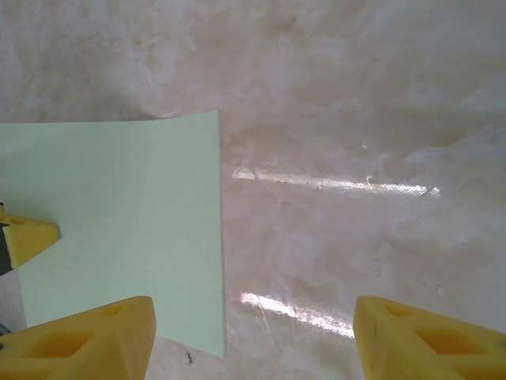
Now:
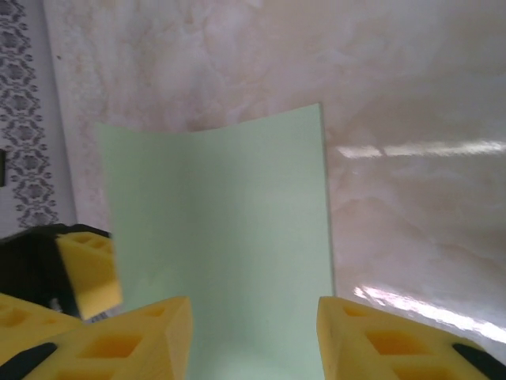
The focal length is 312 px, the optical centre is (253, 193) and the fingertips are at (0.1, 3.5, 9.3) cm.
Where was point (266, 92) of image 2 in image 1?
[192, 106]
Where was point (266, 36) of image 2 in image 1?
[197, 70]
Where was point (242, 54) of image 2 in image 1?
[178, 77]
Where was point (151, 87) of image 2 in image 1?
[89, 83]
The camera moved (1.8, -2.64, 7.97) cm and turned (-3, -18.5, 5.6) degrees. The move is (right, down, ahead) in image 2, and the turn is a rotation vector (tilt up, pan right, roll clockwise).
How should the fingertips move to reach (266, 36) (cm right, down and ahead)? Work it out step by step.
Match in image 1: (197, 70)
Lens distortion: small
Corrected for the turn = (197, 70) rotated by (3, 18.5, -5.6) degrees = (286, 53)
Shift in x = 286 - 266 = 20 px
Pixels from centre = 286 - 253 = 33 px
Depth = (focal length · move right - pixels from centre · move ahead) / shift = (312 · 1.8 - 33 · 7.97) / 20 = (561.6 - 263.01) / 20 = 298.59 / 20 = 14.9 cm
Right of the camera = (x - centre x) · depth / focal length = (266 - 253) · 14.9 / 312 = 0.6 cm
Down from the camera = (y - centre y) · depth / focal length = (36 - 193) · 14.9 / 312 = -7.5 cm
From the fingertips = (right, down, depth) - fingertips = (0.6, -7.5, 14.9) - (0.1, 3.5, 9.3) = (0.5, -11.0, 5.6) cm
Between the fingers? no
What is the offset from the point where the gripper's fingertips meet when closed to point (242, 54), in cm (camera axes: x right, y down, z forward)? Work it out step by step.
Match in image 1: (178, 77)
Lens distortion: small
Corrected for the turn = (178, 77) rotated by (3, 18.5, -5.6) degrees = (268, 65)
Shift in x = 268 - 242 = 26 px
Pixels from centre = 268 - 253 = 15 px
Depth = (focal length · move right - pixels from centre · move ahead) / shift = (312 · 1.8 - 15 · 7.97) / 26 = (561.6 - 119.55) / 26 = 442.05 / 26 = 17.0 cm
Right of the camera = (x - centre x) · depth / focal length = (242 - 253) · 17.0 / 312 = -0.6 cm
Down from the camera = (y - centre y) · depth / focal length = (54 - 193) · 17.0 / 312 = -7.6 cm
From the fingertips = (right, down, depth) - fingertips = (-0.6, -7.6, 17.0) - (0.1, 3.5, 9.3) = (-0.7, -11.1, 7.7) cm
Between the fingers? no
